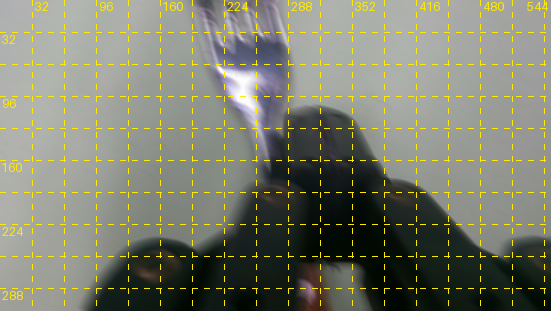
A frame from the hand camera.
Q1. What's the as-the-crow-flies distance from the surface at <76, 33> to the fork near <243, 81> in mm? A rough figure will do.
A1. 56mm

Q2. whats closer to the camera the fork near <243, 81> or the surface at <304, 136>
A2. the surface at <304, 136>

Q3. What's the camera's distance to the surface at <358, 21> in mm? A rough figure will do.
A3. 115mm

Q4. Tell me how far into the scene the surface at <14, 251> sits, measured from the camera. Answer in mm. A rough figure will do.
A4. 116mm

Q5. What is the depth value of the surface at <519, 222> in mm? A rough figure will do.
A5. 112mm

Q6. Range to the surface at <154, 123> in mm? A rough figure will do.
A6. 116mm

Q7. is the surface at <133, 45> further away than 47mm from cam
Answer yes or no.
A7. yes

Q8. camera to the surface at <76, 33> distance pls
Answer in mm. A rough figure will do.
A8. 117mm

